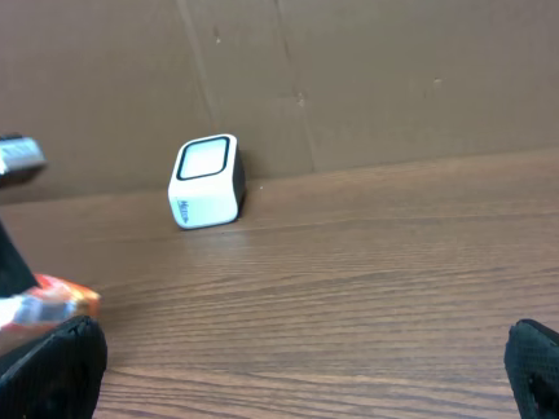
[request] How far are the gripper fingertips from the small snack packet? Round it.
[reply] 28 cm
